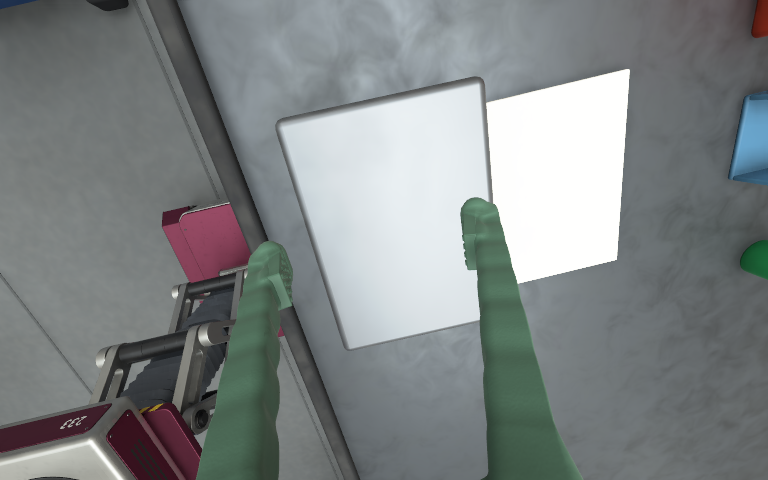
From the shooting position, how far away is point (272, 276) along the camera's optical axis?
0.136 m

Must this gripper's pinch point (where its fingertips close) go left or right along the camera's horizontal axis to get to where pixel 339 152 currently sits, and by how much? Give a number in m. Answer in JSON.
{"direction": "left", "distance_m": 0.041}

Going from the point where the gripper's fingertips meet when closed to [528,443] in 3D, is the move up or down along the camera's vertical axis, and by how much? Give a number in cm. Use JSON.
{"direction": "down", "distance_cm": 3.6}

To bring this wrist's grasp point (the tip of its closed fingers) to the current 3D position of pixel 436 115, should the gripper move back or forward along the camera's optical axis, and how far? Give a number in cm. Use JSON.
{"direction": "forward", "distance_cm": 14.1}

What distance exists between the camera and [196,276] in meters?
1.276

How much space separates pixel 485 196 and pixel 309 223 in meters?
0.201

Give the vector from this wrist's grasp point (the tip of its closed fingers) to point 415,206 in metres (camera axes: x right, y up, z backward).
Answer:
(0.041, 0.037, -0.174)

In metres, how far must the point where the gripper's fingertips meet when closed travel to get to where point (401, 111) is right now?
0.190

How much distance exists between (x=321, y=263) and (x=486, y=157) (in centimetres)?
22.1

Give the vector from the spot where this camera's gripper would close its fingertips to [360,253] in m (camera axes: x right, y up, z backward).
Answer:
(-0.022, -0.016, -0.188)

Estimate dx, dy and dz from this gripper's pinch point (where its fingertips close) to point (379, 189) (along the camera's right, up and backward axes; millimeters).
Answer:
(1, 55, -163)

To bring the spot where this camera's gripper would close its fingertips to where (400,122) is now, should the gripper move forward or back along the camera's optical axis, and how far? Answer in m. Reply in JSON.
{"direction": "forward", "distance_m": 0.141}

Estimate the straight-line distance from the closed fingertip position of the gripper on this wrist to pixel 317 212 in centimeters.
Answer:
18.2

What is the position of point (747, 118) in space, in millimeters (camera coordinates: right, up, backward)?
(556, 186, -471)

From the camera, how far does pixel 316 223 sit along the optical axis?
34.4 centimetres

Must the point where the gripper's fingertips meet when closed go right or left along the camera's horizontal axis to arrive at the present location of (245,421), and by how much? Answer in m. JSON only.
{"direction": "left", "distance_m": 0.026}

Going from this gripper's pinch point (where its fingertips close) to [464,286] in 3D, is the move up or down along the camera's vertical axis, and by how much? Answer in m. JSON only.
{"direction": "down", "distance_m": 0.059}

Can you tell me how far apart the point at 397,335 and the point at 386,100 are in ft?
0.934

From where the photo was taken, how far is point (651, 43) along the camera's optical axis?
0.429 m

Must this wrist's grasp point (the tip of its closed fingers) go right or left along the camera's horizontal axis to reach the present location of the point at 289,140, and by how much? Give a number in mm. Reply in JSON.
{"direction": "left", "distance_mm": 90}
